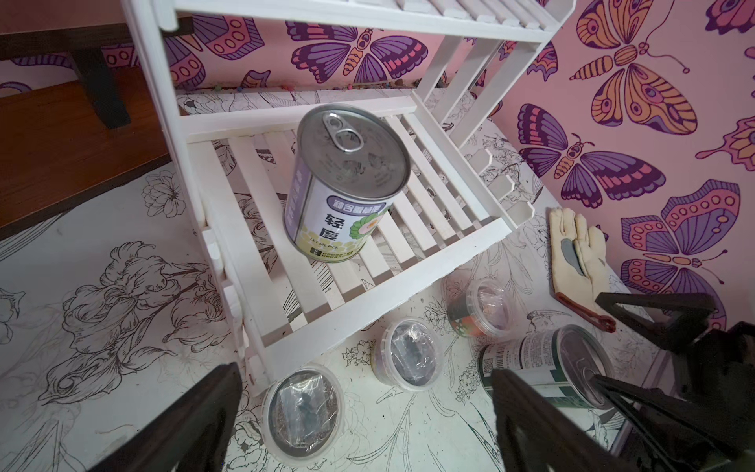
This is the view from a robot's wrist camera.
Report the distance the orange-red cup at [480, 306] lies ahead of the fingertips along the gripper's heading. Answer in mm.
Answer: Looking down the gripper's axis, the fingertips are behind the orange-red cup at [480, 306] by 198 mm.
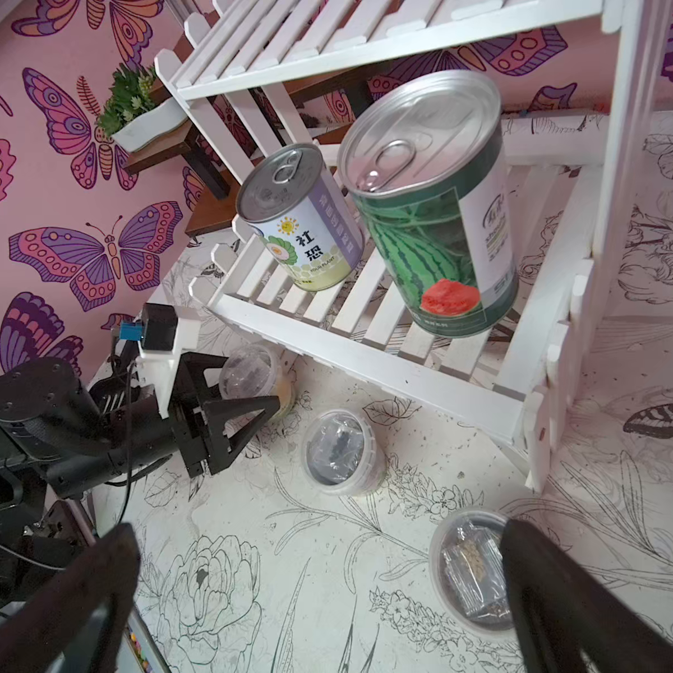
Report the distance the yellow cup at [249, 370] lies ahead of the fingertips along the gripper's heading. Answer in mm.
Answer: Looking down the gripper's axis, the fingertips are behind the yellow cup at [249, 370] by 284 mm.
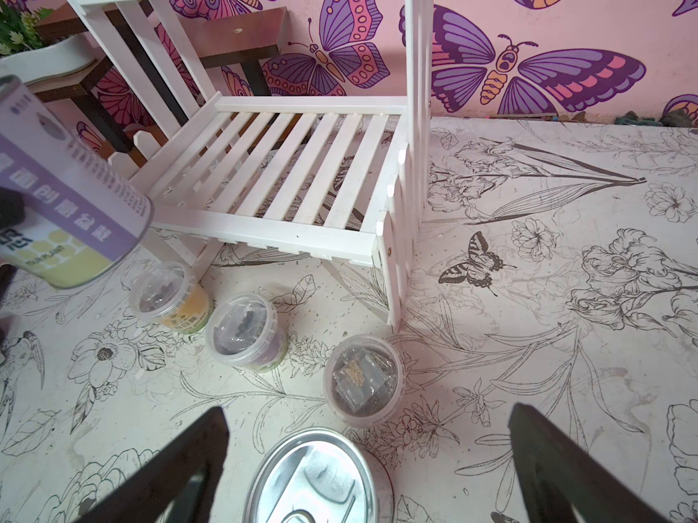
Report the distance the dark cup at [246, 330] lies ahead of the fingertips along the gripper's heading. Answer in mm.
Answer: Looking down the gripper's axis, the fingertips are behind the dark cup at [246, 330] by 169 mm.
